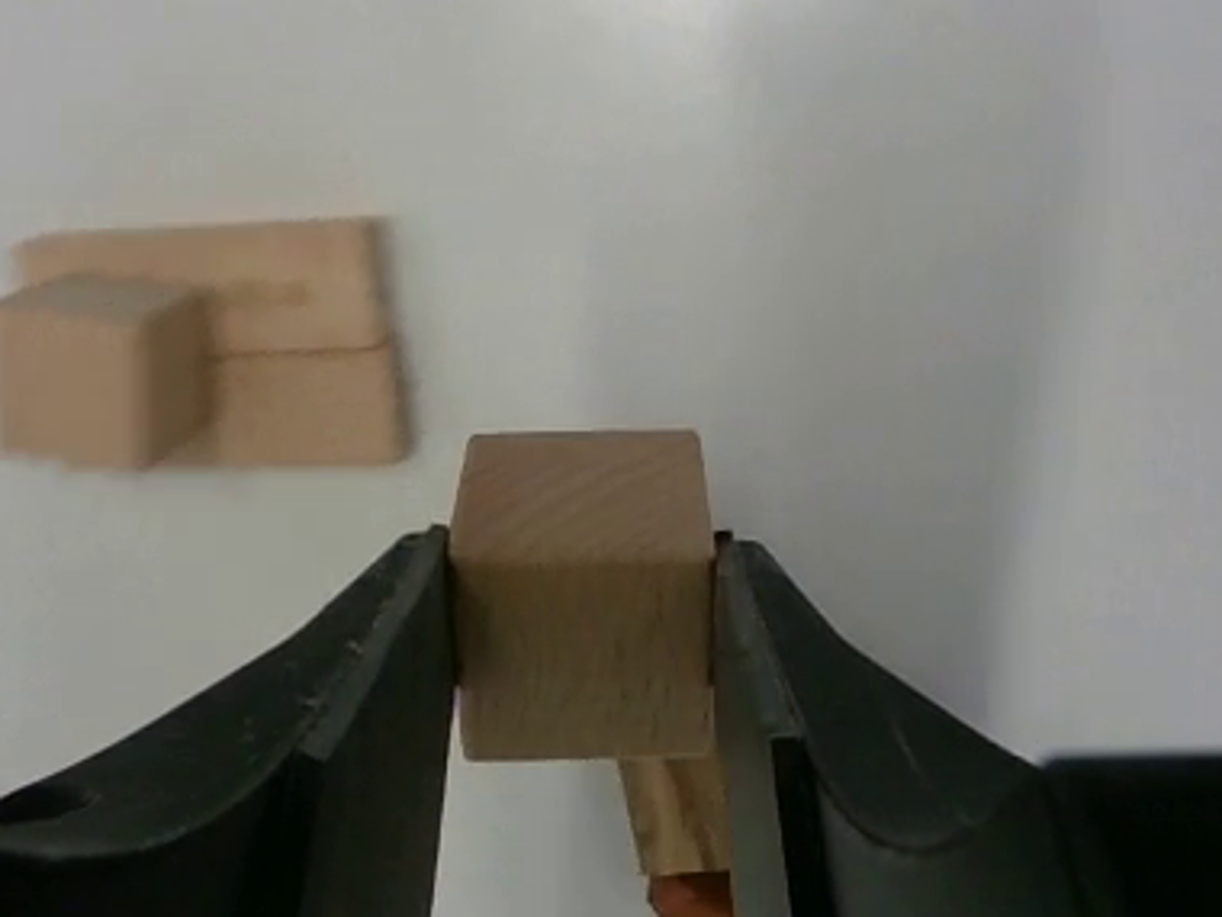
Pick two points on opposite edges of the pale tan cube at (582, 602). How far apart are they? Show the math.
Actual span: about 3.8 cm
Opposite edges: (580, 436), (585, 757)
Apparent span = sqrt((585 - 580)^2 + (757 - 436)^2) = 321 px
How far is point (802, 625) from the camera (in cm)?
11.1
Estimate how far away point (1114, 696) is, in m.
0.272
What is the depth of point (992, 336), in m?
0.252
